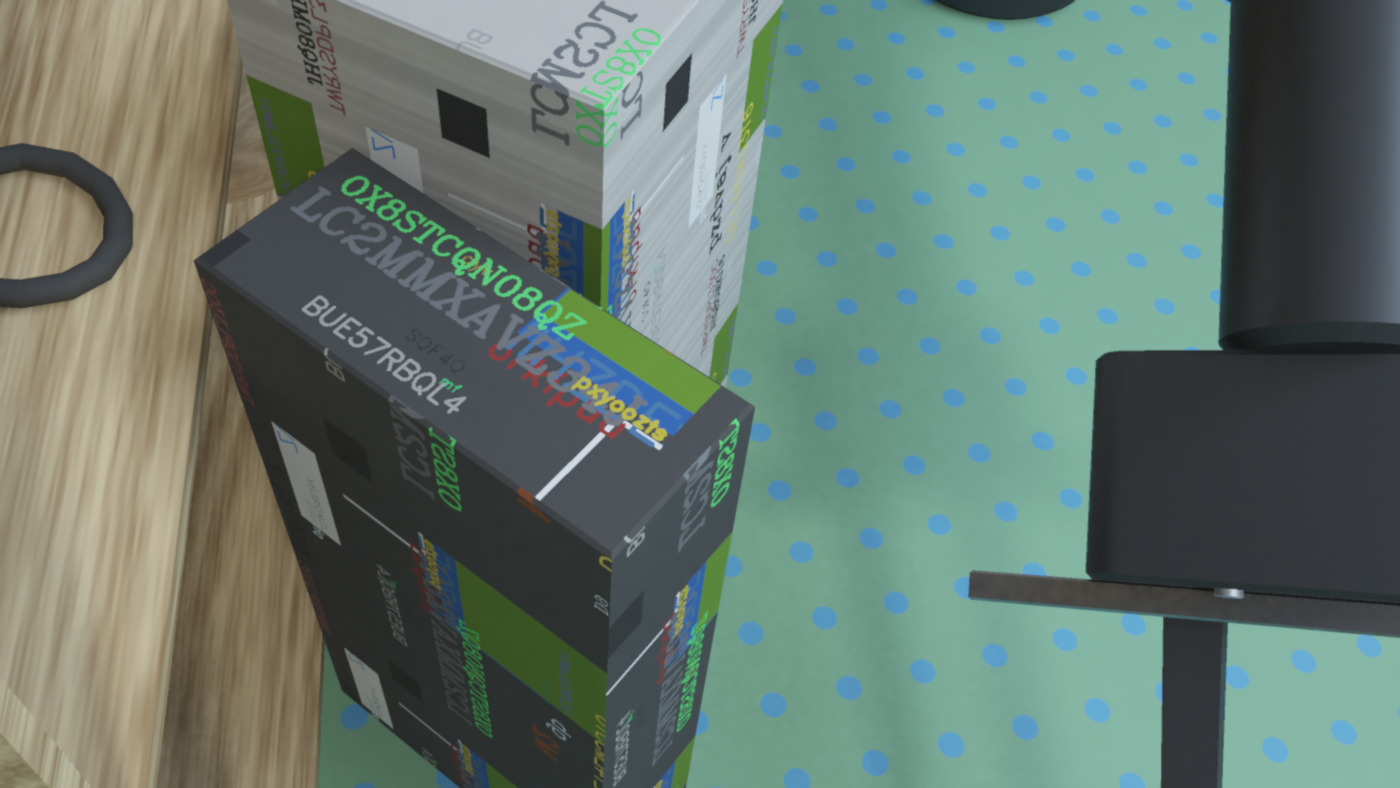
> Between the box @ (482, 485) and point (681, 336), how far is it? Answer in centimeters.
My estimate is 10.6cm.
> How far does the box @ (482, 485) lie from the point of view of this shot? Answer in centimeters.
The camera is 21.3cm from the box @ (482, 485).
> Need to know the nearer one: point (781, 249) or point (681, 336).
It looks like point (681, 336) is nearer.
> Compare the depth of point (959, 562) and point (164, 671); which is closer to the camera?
It's point (164, 671).
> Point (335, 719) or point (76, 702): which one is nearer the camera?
I'd say point (76, 702).
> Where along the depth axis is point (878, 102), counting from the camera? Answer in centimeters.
Its depth is about 54.2cm.
